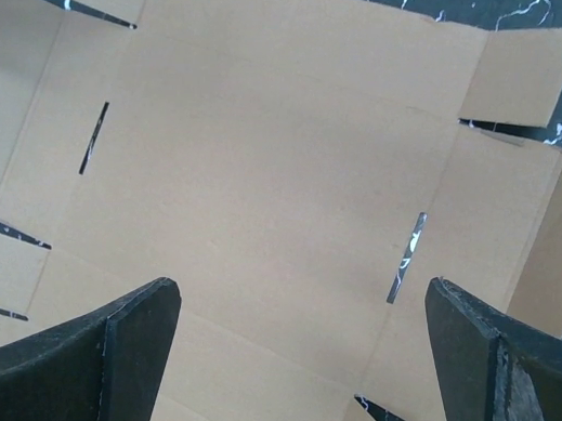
Relative to the TCP, is the cardboard seen at (289,92) off to the right? True or false?
false

How much further along its pointing direction must the tool tip go to reach the level of the cardboard seen at (289,92)? Tell me briefly.
It's 8 inches.

